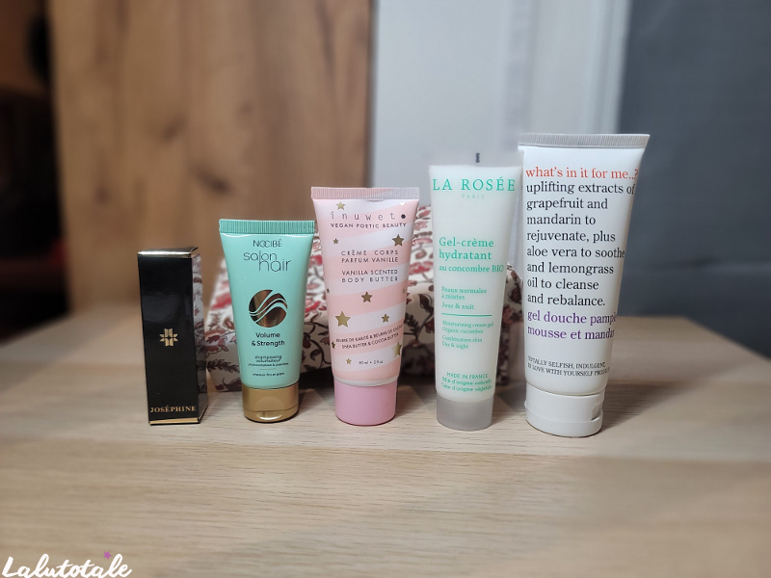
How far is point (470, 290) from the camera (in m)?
0.282
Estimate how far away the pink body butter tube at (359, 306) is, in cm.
30.6
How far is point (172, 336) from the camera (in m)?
0.290
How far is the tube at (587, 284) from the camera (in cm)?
29.5
